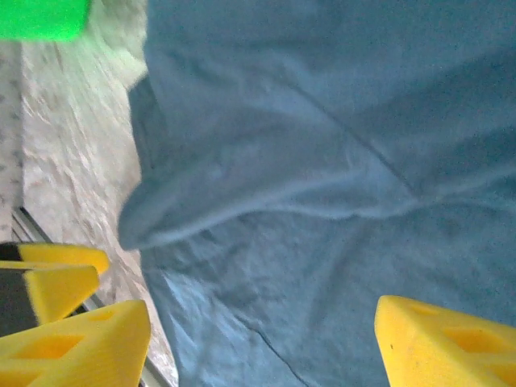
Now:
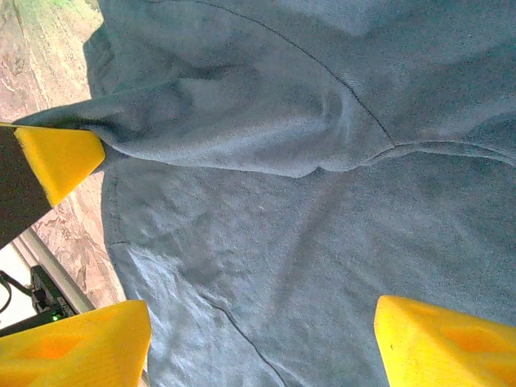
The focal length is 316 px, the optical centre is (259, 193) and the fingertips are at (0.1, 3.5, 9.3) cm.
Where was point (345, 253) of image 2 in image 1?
[375, 282]
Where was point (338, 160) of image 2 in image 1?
[371, 210]
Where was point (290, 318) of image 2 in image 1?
[323, 339]
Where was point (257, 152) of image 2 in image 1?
[293, 199]
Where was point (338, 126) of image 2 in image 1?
[368, 183]
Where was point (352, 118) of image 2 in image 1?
[381, 178]
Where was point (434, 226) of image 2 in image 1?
[454, 260]
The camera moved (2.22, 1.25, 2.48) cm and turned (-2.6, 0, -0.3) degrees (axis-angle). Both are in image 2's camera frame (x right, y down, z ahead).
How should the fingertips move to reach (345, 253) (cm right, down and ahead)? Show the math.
Same point in image 1: (375, 282)
Lens distortion: small
With the camera's turn undone = (375, 282) rotated by (2.6, 0, 0.3) degrees = (373, 267)
Parallax in x = 373 − 345 = 28 px
Pixels from centre = 373 − 259 = 114 px
Depth = (focal length × move right − pixels from centre × move ahead) / parallax = (316 × 2.22 − 114 × 2.48) / 28 = (701.52 − 282.72) / 28 = 418.8 / 28 = 15.0 cm
Right of the camera = (x − centre x) × depth / focal length = (345 − 259) × 15.0 / 316 = 4.1 cm
Down from the camera = (y − centre y) × depth / focal length = (253 − 193) × 15.0 / 316 = 2.8 cm
From the fingertips = (right, down, depth) − fingertips = (4.1, 2.8, 15.0) − (0.1, 3.5, 9.3) = (4.0, -0.7, 5.7) cm
Is that point where the fingertips would close? no
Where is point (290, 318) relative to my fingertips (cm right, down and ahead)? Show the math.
Same point in image 1: (323, 339)
Lens distortion: small
With the camera's turn undone = (323, 339) rotated by (2.6, 0, 0.3) degrees = (321, 322)
Parallax in x = 321 − 290 = 31 px
Pixels from centre = 321 − 259 = 62 px
Depth = (focal length × move right − pixels from centre × move ahead) / parallax = (316 × 2.22 − 62 × 2.48) / 31 = (701.52 − 153.76) / 31 = 547.76 / 31 = 17.7 cm
Right of the camera = (x − centre x) × depth / focal length = (290 − 259) × 17.7 / 316 = 1.7 cm
Down from the camera = (y − centre y) × depth / focal length = (318 − 193) × 17.7 / 316 = 7.0 cm
From the fingertips = (right, down, depth) − fingertips = (1.7, 7.0, 17.7) − (0.1, 3.5, 9.3) = (1.6, 3.5, 8.4) cm
Is that point where the fingertips would close? no
